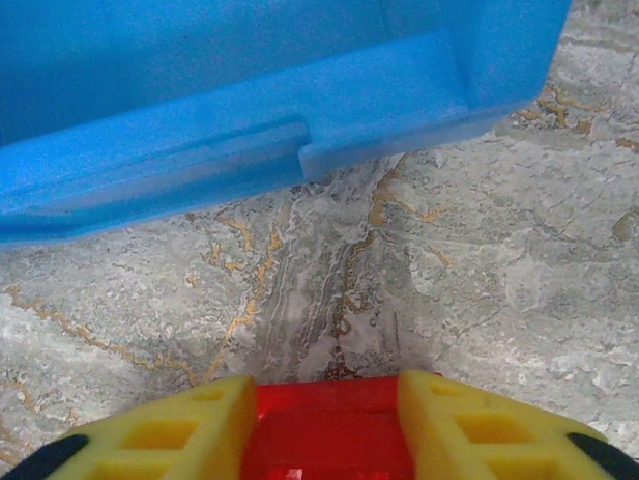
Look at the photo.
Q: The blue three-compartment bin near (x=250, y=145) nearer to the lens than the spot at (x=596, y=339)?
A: Yes
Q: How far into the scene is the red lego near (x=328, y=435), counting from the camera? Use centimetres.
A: About 9.0 cm
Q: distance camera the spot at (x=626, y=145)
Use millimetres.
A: About 116 mm
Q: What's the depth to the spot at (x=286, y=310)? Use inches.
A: About 5.0 in
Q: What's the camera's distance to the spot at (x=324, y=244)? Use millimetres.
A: About 125 mm
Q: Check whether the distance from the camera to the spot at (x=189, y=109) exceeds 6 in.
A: No
